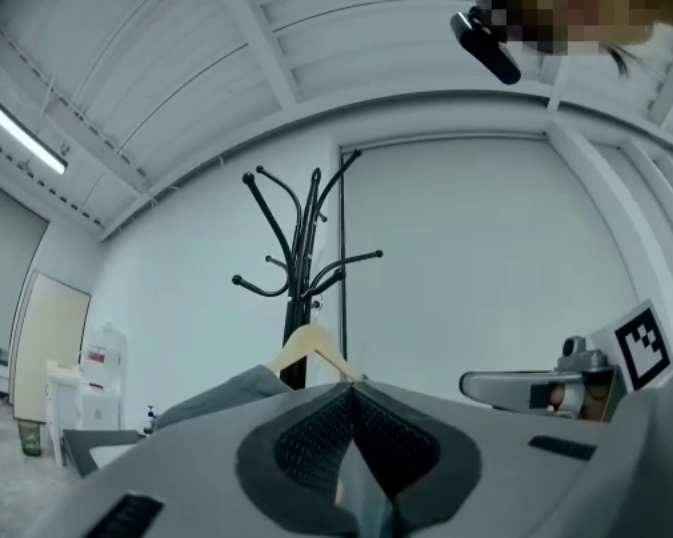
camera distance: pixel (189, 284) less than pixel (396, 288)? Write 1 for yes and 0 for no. 0
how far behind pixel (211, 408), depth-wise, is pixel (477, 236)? Depth difference is 62.5 centimetres.
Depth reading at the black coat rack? Depth: 48.3 centimetres.
